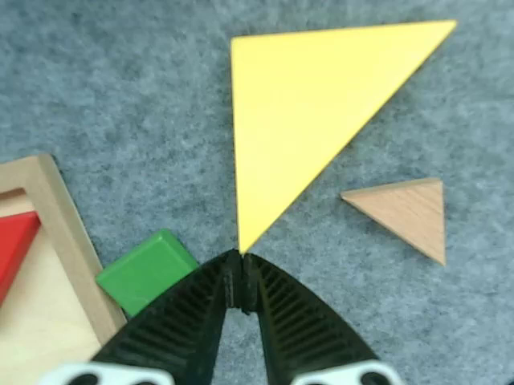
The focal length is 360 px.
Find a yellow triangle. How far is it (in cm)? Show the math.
Position in the image: (309, 104)
Edge pixels: (241, 37), (350, 138)
Apparent span = sqrt((350 - 241)^2 + (138 - 37)^2) = 149 px
Real span ≈ 4.5 cm
Distance = focal length * real span / apparent span = 360 * 4.5 / 149 = 10.9 cm
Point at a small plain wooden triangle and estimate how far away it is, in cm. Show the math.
Position in the image: (405, 212)
Edge pixels: (391, 231), (427, 178)
Apparent span = sqrt((427 - 391)^2 + (231 - 178)^2) = 64 px
Real span ≈ 2.2 cm
Distance = focal length * real span / apparent span = 360 * 2.2 / 64 = 12.4 cm
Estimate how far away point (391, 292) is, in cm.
14.6
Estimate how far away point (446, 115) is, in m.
0.123
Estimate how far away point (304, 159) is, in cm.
11.5
